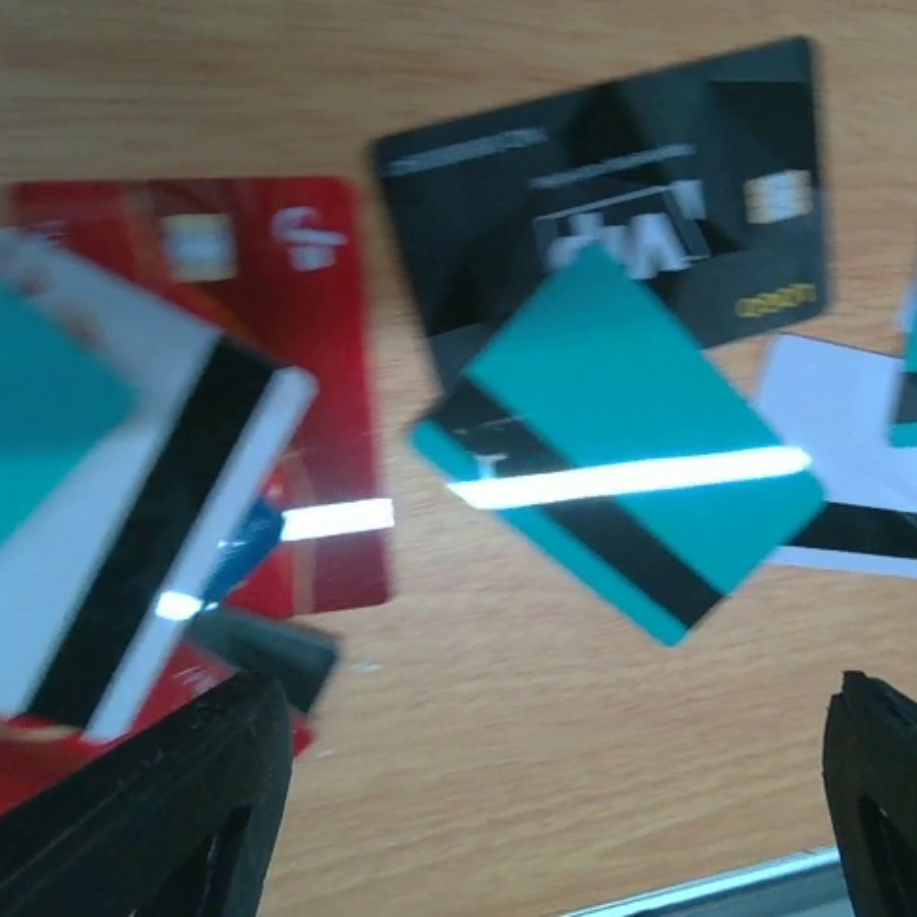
Operator: If the gripper needs to retreat from the red card located at (249, 253), does it go right or left from the camera's viewpoint?
Robot: right
Operator: If the robot must leave behind whichever item appears nearer the top of the photo, which of the teal card located at (589, 428) or the red card located at (249, 253) does it take?
Robot: the teal card
